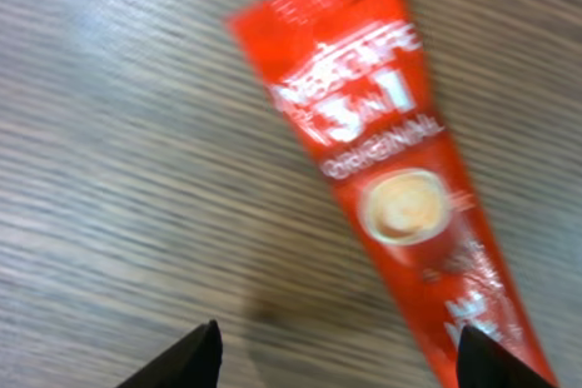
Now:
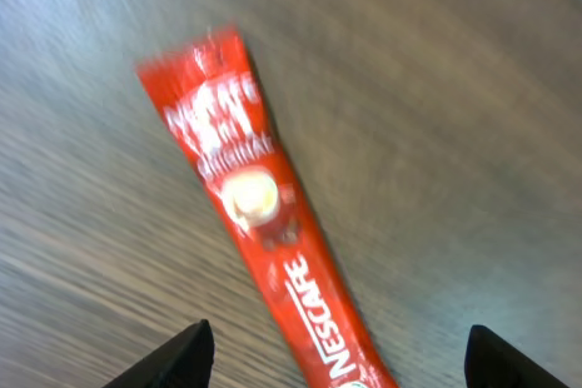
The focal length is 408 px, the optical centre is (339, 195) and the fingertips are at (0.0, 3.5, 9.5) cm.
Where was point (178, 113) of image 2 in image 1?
[293, 86]
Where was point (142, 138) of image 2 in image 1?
[260, 128]
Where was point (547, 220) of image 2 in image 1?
out of view
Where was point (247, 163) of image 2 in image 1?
[398, 152]
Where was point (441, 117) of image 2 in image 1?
out of view
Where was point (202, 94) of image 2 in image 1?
[327, 50]
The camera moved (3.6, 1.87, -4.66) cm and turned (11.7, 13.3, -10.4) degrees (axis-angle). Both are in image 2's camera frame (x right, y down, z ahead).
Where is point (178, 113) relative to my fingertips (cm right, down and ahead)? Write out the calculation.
Match in image 1: (293, 86)
Lens distortion: small
Corrected for the turn = (293, 86) rotated by (-11.7, -13.3, 10.4) degrees = (210, 153)
Disparity in y = 153 − 113 = 40 px
Pixels from centre = 153 − 195 = -42 px
Depth = (focal length × move down − pixels from centre × move ahead) ÷ disparity = (408 × 1.87 − (-42) × (-4.66)) ÷ 40 = (762.96 − 195.72) ÷ 40 = 567.24 ÷ 40 = 14.2 cm
Right of the camera = (x − centre x) × depth ÷ focal length = (178 − 339) × 14.2 ÷ 408 = -5.6 cm
Down from the camera = (y − centre y) × depth ÷ focal length = (113 − 195) × 14.2 ÷ 408 = -2.9 cm
From the fingertips = (right, down, depth) − fingertips = (-5.6, -2.9, 14.2) − (0.0, 3.5, 9.5) = (-5.6, -6.4, 4.7) cm
Between the fingers? no
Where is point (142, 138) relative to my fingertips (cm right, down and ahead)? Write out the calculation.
Match in image 1: (260, 128)
Lens distortion: small
Corrected for the turn = (260, 128) rotated by (-11.7, -13.3, 10.4) degrees = (165, 187)
Disparity in y = 187 − 138 = 49 px
Pixels from centre = 187 − 195 = -8 px
Depth = (focal length × move down − pixels from centre × move ahead) ÷ disparity = (408 × 1.87 − (-8) × (-4.66)) ÷ 49 = (762.96 − 37.28) ÷ 49 = 725.68 ÷ 49 = 14.8 cm
Right of the camera = (x − centre x) × depth ÷ focal length = (142 − 339) × 14.8 ÷ 408 = -7.1 cm
Down from the camera = (y − centre y) × depth ÷ focal length = (138 − 195) × 14.8 ÷ 408 = -2.1 cm
From the fingertips = (right, down, depth) − fingertips = (-7.1, -2.1, 14.8) − (0.0, 3.5, 9.5) = (-7.1, -5.6, 5.3) cm
Between the fingers? no
